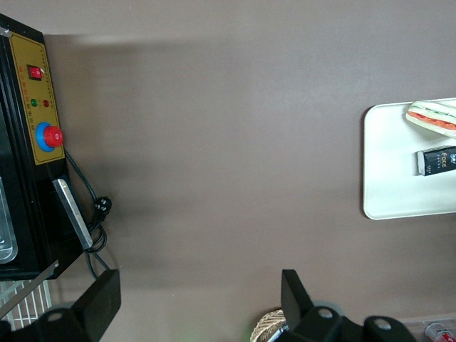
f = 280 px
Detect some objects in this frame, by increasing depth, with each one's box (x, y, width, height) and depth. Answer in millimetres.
1. sandwich: [405, 101, 51, 37], 537 mm
2. white tray: [363, 103, 93, 116], 617 mm
3. white wire rack: [0, 281, 52, 50], 655 mm

